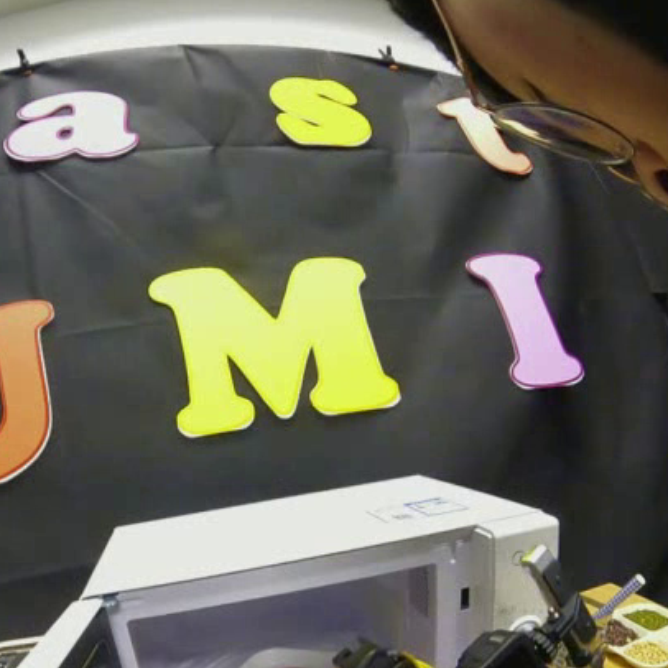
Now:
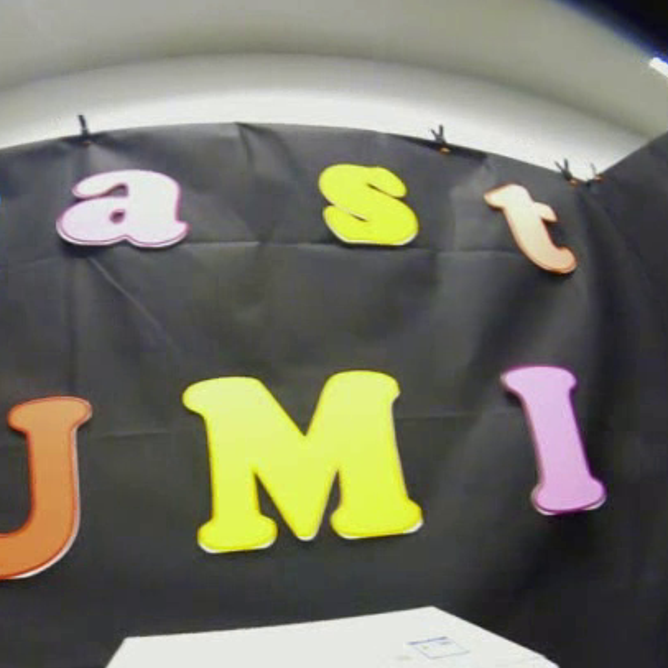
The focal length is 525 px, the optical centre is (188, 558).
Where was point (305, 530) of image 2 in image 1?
[284, 408]
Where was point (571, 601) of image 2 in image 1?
[555, 479]
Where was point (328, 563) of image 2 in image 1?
[310, 441]
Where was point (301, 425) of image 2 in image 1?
[271, 309]
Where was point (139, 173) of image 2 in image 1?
[83, 94]
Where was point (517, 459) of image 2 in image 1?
[490, 338]
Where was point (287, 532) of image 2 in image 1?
[265, 411]
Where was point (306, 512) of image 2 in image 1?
[284, 390]
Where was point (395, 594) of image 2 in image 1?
[381, 467]
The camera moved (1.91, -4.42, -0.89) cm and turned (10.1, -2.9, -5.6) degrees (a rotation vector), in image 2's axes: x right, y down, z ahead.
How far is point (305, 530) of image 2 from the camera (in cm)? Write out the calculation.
Match in image 1: (284, 408)
Lens distortion: too large to triangulate
Estimated depth ~ 74.1 cm
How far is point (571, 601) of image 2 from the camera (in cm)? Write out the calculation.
Match in image 1: (555, 479)
Lens distortion: too large to triangulate
Estimated depth ~ 70.7 cm
